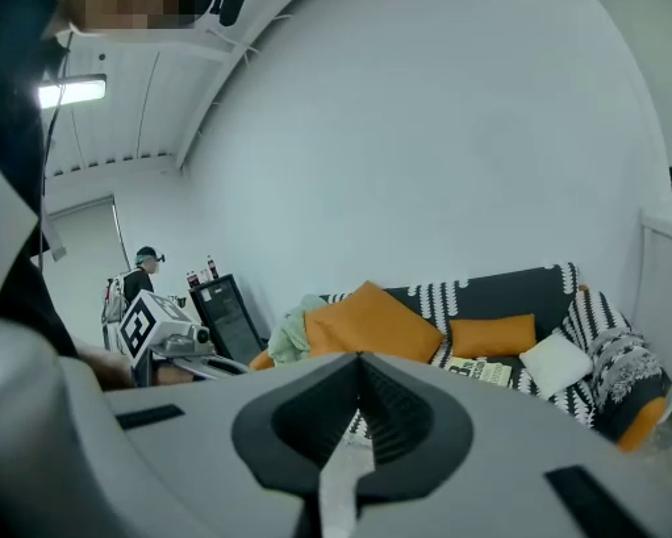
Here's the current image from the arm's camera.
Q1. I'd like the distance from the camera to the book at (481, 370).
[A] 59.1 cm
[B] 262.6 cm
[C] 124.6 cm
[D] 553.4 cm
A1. [A]

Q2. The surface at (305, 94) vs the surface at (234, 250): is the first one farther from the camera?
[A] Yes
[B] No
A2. [B]

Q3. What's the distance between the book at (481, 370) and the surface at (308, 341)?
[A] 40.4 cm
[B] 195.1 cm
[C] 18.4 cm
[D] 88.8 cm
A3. [D]

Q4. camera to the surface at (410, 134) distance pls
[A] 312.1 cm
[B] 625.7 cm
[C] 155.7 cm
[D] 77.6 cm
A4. [D]

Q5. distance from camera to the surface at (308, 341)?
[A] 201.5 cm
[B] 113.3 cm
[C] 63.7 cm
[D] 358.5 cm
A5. [B]

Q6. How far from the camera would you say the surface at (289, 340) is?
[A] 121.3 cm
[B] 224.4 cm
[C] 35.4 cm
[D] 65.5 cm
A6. [A]

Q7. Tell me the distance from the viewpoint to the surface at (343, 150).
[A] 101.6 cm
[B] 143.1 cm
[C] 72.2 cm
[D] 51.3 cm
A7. [A]

